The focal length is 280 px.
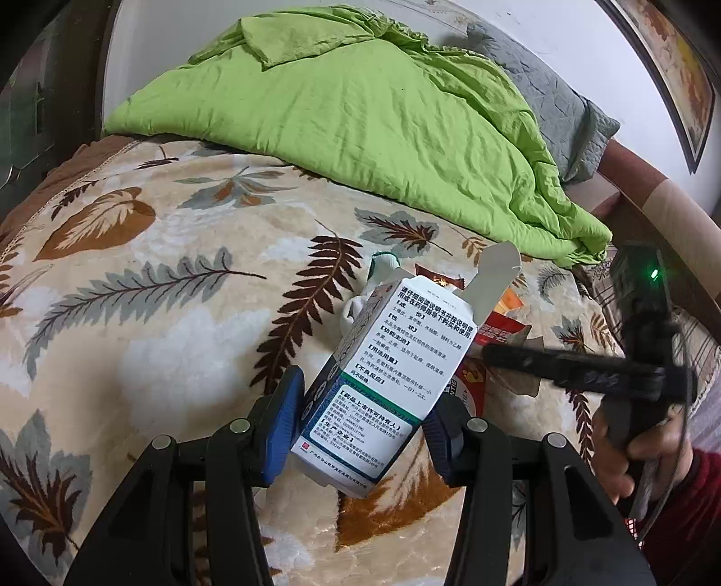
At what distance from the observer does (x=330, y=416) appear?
91 millimetres

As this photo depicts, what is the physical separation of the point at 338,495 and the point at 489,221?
0.541 m

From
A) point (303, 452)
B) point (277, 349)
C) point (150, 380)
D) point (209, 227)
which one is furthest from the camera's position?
point (209, 227)

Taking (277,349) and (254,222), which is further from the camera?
(254,222)

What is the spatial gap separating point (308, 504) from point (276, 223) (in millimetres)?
267

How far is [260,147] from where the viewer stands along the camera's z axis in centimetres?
39.2

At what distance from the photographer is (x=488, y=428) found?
73 mm

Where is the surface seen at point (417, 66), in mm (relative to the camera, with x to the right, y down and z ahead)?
(156, -628, 535)

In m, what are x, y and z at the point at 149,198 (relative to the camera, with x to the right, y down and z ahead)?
(-0.258, -0.125, 0.252)

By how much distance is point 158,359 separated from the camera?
155 mm

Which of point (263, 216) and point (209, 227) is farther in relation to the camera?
point (263, 216)

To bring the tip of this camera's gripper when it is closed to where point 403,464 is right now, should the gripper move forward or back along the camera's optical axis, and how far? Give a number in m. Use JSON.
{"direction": "forward", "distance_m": 0.040}

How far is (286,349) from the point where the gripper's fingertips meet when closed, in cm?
9.4

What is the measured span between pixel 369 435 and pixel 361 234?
302 millimetres

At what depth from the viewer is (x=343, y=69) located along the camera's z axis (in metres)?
0.400

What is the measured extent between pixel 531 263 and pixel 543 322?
22.7 centimetres

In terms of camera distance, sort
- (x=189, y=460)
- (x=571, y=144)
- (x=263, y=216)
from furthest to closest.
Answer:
(x=571, y=144)
(x=263, y=216)
(x=189, y=460)

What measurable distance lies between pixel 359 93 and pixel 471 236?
0.352 metres

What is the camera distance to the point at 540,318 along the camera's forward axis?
37.4 centimetres

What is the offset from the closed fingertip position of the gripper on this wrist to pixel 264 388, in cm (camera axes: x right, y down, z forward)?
(-6.5, 2.6, 4.6)

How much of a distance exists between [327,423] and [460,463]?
47mm

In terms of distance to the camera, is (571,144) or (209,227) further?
(571,144)

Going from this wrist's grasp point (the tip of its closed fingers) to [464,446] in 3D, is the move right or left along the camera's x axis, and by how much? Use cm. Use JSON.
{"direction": "right", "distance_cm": 3.2}

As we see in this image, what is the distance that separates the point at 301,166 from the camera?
42.7 centimetres

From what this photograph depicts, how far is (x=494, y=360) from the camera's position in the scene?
0.606 feet

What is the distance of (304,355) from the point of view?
209 mm

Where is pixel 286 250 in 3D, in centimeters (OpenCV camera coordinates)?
(-7.4, -5.1, 27.3)
